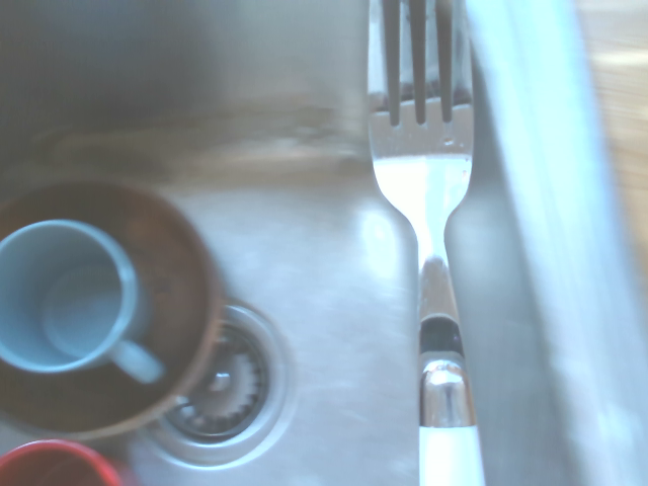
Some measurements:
**Question:** distance from the point at [157, 371] to the point at [130, 134] (centimetres)?
**Answer:** 19.3

**Question:** Need to know the nearer one: the point at [14, 416] or the point at [130, 134].
**Answer:** point at [14, 416]

**Question:** How far back is the point at [91, 147] relative to the point at [157, 371], as seen by the camera (centimetres)?
**Answer:** 9.5

**Question:** Need depth of the point at [358, 263] from the camera. Answer in centimetres.
**Answer:** 44.8

**Question:** Could you work out the distance between the point at [358, 263] and the point at [91, 147] (centimetres)?
**Answer:** 22.0

